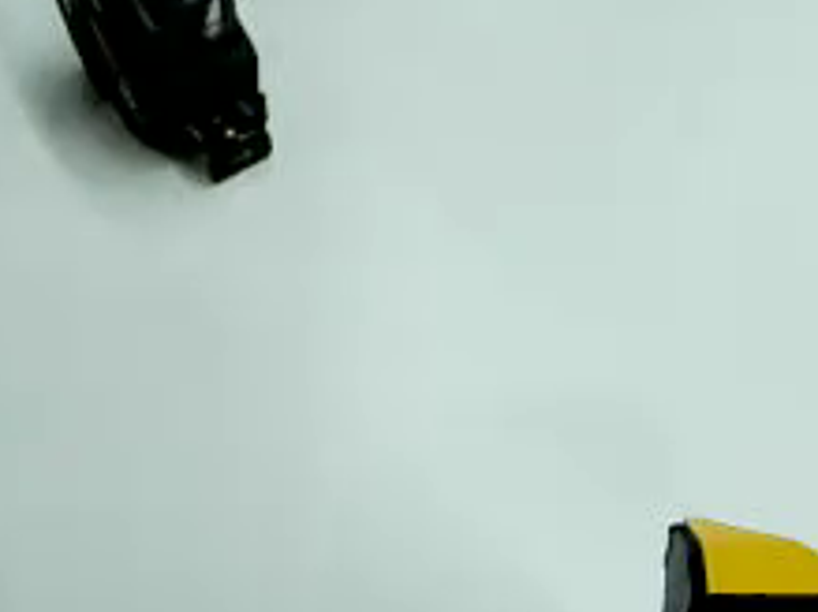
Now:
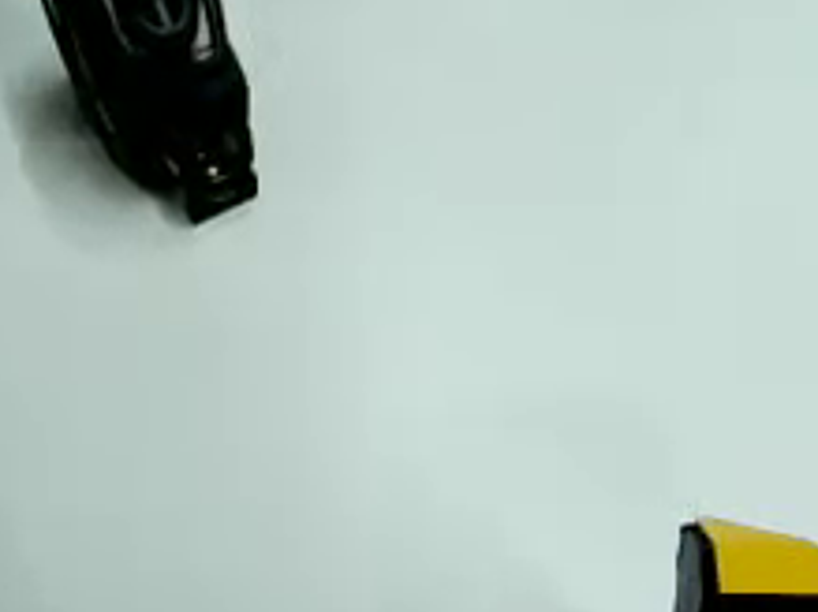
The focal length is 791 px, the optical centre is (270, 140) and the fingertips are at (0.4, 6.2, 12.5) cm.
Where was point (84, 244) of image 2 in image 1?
[109, 211]
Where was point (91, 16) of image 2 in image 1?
out of view
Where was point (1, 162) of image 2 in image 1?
[16, 145]
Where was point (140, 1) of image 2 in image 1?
out of view
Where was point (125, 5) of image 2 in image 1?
out of view
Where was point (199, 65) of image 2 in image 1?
[211, 39]
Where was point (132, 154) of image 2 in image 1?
[153, 125]
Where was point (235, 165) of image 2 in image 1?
[251, 127]
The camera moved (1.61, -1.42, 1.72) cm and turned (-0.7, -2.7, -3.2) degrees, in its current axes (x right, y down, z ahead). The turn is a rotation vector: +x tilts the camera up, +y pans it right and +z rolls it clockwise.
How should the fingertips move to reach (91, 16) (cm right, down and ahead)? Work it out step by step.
In image 1: out of view, so can't triangulate
Depth ≈ 21.8 cm
Right of the camera ≈ -5.1 cm
Down from the camera ≈ -3.5 cm
From the fingertips = (right, down, depth) - fingertips = (-5.1, -3.5, 21.8) - (0.4, 6.2, 12.5) = (-5.5, -9.7, 9.3) cm
Would the fingertips close on that exact spot? no
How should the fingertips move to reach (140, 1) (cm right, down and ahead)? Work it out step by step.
In image 1: out of view, so can't triangulate
Depth ≈ 21.2 cm
Right of the camera = (x - centre x) × depth / focal length = (140 - 270) × 21.2 / 791 = -3.5 cm
Down from the camera = (y - centre y) × depth / focal length = (1 - 140) × 21.2 / 791 = -3.7 cm
From the fingertips = (right, down, depth) - fingertips = (-3.5, -3.7, 21.2) - (0.4, 6.2, 12.5) = (-3.9, -9.9, 8.7) cm
Would the fingertips close on that exact spot? no
